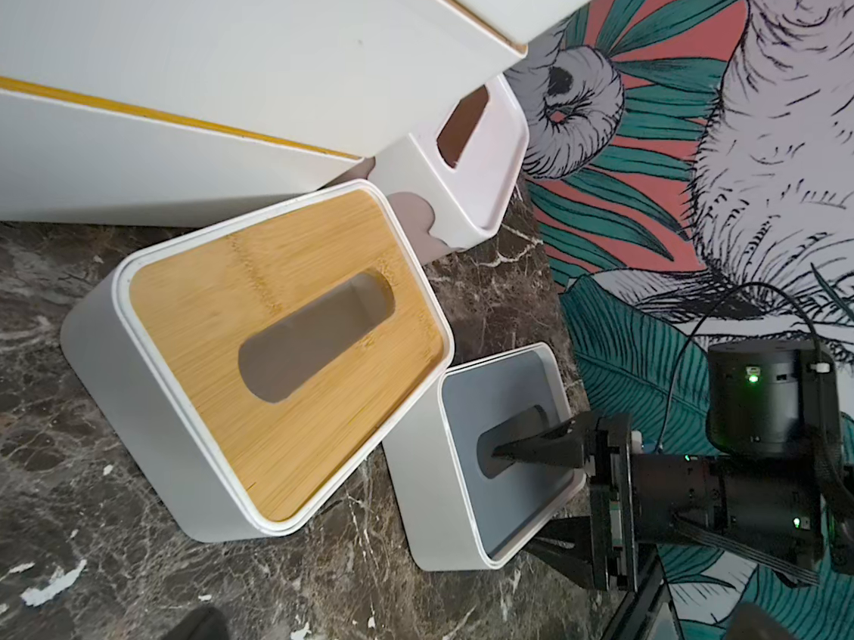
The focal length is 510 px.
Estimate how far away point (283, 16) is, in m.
0.150
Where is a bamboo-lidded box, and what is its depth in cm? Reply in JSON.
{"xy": [259, 341], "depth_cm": 22.9}
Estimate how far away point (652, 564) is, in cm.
65.3
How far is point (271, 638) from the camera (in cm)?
25.7
